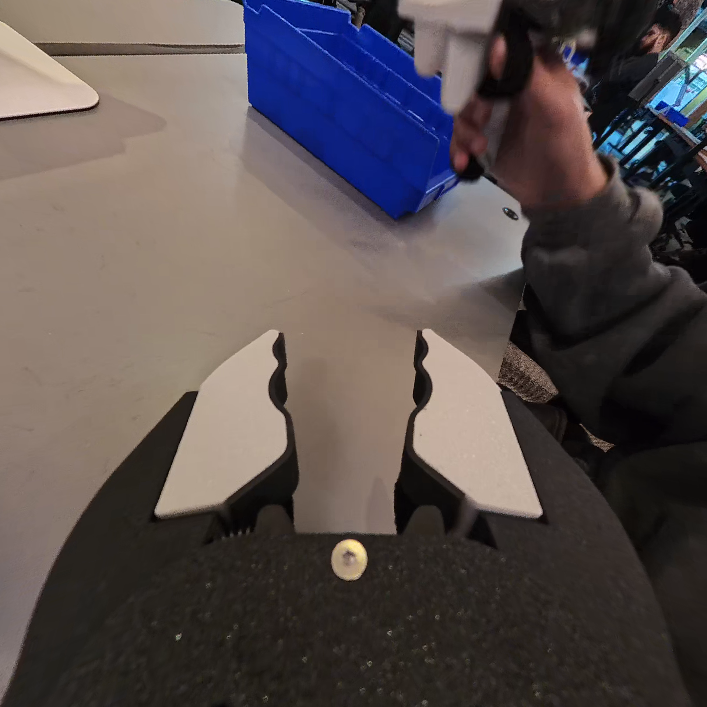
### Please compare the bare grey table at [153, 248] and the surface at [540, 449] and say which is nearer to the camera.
the surface at [540, 449]

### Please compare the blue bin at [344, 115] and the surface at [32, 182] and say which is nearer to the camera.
the surface at [32, 182]

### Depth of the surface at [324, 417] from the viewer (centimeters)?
~21.6 cm

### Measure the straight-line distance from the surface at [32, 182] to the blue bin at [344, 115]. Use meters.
~0.296 m

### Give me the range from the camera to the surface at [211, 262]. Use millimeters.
~250 mm

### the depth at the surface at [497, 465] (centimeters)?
~6.9 cm

